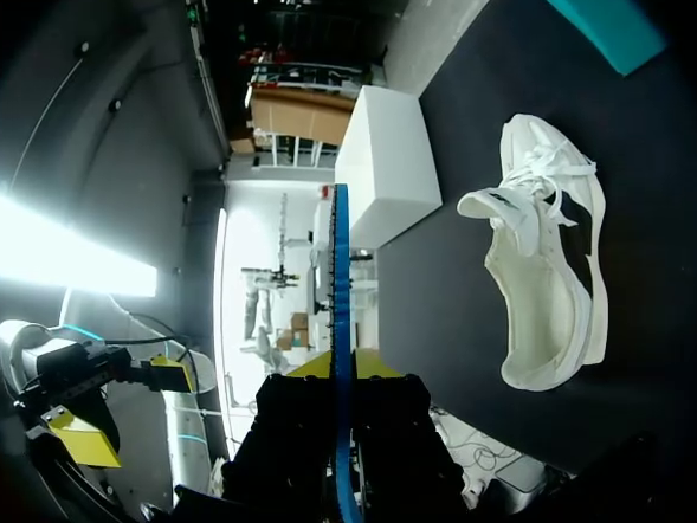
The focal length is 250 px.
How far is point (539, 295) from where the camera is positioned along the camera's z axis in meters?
0.19

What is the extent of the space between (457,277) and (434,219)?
0.449ft

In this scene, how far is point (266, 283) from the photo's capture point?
165.9 cm

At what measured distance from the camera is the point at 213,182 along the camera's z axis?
433.6cm

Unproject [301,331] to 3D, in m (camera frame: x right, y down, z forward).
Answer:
(-0.806, 1.200, 4.112)

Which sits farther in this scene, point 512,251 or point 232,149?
point 232,149

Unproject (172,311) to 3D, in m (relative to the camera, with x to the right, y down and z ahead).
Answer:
(-3.109, 0.887, 3.570)

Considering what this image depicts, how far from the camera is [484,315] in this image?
0.34 metres

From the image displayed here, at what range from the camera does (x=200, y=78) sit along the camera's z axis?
242.1 cm

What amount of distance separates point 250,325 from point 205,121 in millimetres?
3776

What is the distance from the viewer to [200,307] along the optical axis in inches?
159.09

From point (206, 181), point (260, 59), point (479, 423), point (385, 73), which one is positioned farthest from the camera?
point (206, 181)

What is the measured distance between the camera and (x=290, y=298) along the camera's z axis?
417.4cm

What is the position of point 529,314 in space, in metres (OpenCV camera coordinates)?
(0.175, 0.051, 0.193)

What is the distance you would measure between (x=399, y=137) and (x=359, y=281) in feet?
4.54

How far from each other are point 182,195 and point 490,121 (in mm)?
4889

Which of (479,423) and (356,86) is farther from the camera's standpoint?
(356,86)

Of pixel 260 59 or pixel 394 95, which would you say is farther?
pixel 260 59

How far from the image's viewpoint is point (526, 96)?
0.715 feet

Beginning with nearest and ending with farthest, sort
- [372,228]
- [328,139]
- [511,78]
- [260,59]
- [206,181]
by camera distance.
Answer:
[511,78] < [372,228] < [260,59] < [328,139] < [206,181]

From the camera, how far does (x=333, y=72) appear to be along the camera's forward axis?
262.9 centimetres

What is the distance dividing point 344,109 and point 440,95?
3.04 meters

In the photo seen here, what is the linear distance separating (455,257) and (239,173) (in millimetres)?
5191
